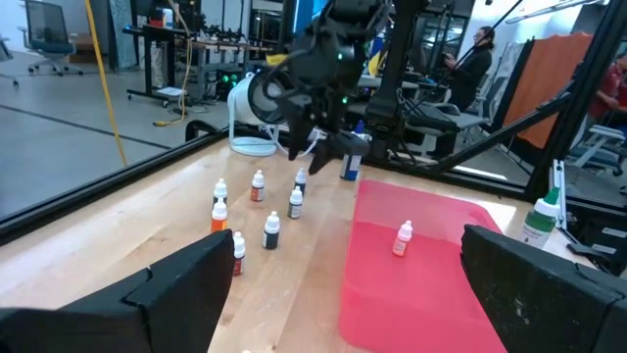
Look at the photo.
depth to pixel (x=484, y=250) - 3.6 in
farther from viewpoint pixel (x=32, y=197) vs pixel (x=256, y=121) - pixel (x=32, y=197)
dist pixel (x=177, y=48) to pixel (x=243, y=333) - 150.9 in
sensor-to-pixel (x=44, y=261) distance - 12.0 in
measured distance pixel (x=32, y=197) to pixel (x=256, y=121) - 65.4 in
